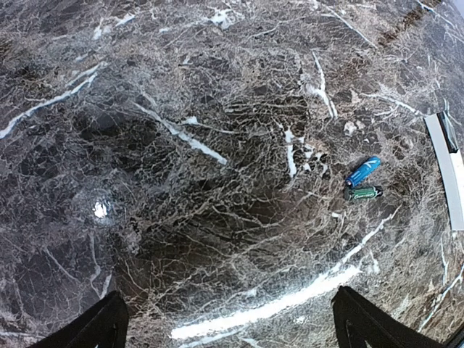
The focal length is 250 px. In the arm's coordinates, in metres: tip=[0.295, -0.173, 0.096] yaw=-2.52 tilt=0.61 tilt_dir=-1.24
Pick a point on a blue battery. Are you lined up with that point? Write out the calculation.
Blue battery: pixel (370, 166)
Spot straight below the gripper: (209, 268)
Error right in the image ≈ 0.143 m
Error up in the image ≈ 0.076 m
Image right, in the arm's axes = (cos(yaw), sin(yaw)) = (cos(-2.52), sin(-2.52)) = (-0.813, -0.582)
Image up, in the arm's axes = (-sin(yaw), cos(yaw)) = (0.582, -0.813)
Move = error right × image right + error up × image up = 0.143 × (-0.813, -0.582) + 0.076 × (0.582, -0.813) = (-0.072, -0.145) m
New position = tip + move = (0.295, -0.173) + (-0.072, -0.145) = (0.223, -0.318) m
Distance to move = √((-0.072)² + (-0.145)²) = 0.162 m
Lined up (within 0.02 m)? 0.162 ≥ 0.02, so no
